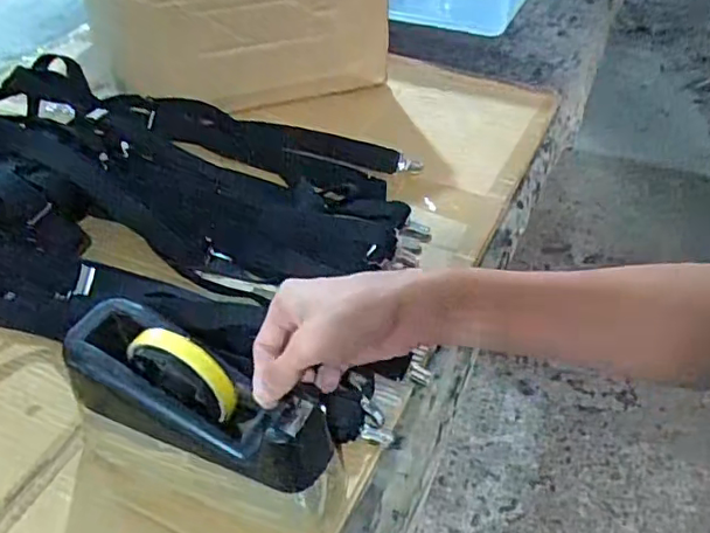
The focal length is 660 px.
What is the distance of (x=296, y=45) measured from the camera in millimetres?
810

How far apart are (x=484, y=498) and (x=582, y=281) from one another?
103.5 centimetres

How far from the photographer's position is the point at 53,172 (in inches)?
25.39

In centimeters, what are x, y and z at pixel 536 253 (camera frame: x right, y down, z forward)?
(49.8, -3.7, 181.5)

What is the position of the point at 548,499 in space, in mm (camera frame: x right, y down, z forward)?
(385, 464, 1318)

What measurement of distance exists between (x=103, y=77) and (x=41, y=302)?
41.0 centimetres

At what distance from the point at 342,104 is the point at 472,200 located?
22.9 cm

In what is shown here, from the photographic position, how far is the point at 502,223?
0.726 metres

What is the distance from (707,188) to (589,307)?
81.98 inches

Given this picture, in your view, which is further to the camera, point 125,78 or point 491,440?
point 491,440

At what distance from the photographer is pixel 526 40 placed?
105.9cm

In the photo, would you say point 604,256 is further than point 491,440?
Yes

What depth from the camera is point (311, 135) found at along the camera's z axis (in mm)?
782

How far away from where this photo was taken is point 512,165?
0.786 metres

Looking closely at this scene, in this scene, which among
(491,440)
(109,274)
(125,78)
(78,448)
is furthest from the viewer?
(491,440)

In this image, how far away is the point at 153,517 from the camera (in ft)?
1.546

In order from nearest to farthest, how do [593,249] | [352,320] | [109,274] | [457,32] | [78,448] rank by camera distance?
[352,320] < [78,448] < [109,274] < [457,32] < [593,249]

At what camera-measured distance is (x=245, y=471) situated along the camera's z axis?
438 millimetres

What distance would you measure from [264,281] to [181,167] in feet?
0.548

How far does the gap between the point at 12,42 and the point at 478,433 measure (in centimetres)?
114.3

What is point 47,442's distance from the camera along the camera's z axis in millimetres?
514

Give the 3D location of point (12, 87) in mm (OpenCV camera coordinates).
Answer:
(-378, -198, 730)

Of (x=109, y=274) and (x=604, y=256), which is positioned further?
(x=604, y=256)
